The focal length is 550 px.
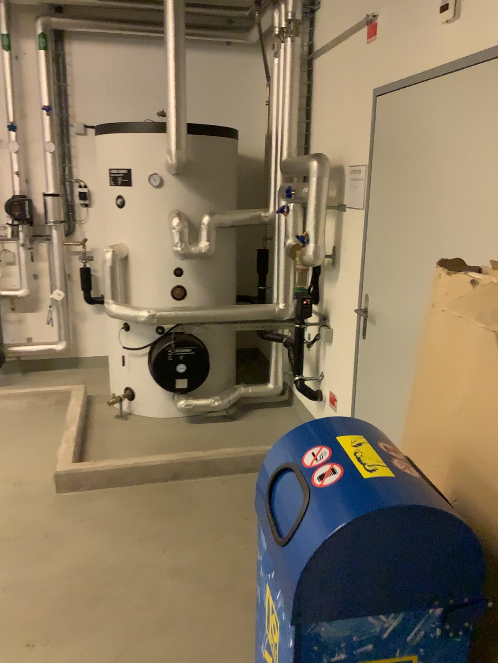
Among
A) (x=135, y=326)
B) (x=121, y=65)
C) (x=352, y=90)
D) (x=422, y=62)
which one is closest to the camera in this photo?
(x=422, y=62)

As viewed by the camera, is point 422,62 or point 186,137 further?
point 186,137

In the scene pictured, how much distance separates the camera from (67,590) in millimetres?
2232

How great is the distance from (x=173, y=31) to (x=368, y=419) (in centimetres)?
238

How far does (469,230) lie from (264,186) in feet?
10.2

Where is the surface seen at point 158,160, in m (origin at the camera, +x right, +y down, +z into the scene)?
(-0.55, -1.01, 3.42)

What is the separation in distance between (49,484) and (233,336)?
1.65 meters

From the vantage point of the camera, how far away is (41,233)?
4355 mm

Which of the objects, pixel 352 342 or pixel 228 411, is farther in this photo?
pixel 228 411

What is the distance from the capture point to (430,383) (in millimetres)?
1450

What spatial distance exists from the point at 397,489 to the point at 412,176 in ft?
5.09

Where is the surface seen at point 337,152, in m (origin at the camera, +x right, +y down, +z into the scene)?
(0.49, -0.94, 3.03)

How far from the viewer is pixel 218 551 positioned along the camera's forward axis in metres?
2.47

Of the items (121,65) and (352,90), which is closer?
(352,90)

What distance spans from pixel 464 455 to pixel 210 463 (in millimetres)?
1998

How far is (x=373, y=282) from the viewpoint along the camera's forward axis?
266 centimetres

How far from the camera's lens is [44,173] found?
425cm

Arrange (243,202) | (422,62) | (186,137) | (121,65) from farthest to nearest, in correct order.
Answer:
(243,202) → (121,65) → (186,137) → (422,62)

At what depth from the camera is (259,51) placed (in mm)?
4543

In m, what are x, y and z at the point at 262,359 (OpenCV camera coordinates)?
(0.12, 0.31, 4.78)

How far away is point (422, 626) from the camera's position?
1056 mm

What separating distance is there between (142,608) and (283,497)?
1.33 m

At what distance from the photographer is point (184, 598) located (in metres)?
2.19
